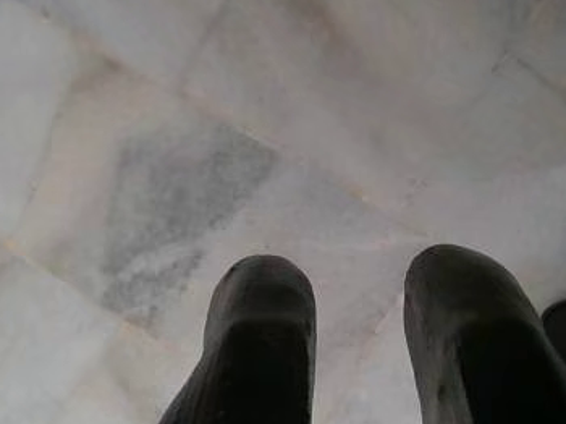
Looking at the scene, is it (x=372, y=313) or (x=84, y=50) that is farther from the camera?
(x=84, y=50)

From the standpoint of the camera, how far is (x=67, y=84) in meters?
0.769

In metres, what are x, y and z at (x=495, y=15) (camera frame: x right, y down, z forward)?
(0.204, -0.187, 0.634)

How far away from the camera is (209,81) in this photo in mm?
715

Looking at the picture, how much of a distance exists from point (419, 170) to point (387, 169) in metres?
0.032

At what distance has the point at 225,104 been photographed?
71.0 centimetres

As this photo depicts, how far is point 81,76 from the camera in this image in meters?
0.763

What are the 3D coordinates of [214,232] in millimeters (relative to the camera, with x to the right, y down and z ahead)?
(-73, 23, 714)

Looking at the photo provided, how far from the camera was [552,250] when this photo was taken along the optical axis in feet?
2.025

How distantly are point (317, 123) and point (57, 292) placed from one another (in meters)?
0.361

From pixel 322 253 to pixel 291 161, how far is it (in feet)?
0.329

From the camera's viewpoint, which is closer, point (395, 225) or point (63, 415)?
point (395, 225)

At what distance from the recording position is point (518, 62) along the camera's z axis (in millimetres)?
627

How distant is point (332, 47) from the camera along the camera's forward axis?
67.8cm

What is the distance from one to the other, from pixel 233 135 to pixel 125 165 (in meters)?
0.131

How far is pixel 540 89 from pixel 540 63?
2.4cm

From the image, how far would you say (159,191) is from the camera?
73.2 centimetres

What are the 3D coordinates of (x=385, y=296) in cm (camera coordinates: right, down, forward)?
(10.5, 8.7, 66.1)

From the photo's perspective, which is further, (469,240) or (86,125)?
(86,125)

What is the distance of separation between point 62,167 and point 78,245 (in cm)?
9.0

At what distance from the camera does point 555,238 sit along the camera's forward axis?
0.616 metres
